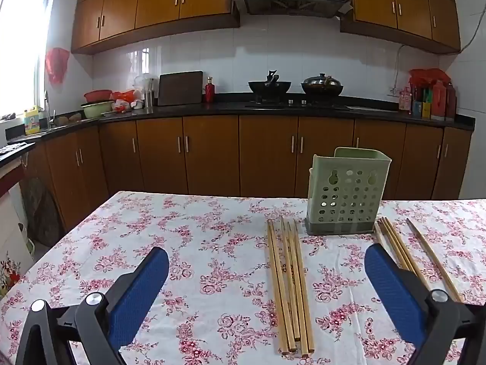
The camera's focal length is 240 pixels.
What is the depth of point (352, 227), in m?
0.393
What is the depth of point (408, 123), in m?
1.416
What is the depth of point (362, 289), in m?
0.269
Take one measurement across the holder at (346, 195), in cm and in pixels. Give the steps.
Physical span ≈ 15.5 cm
Opposite edges: (344, 234), (352, 147)
Apparent span = √((352 - 344)² + (234 - 147)²) = 87 px
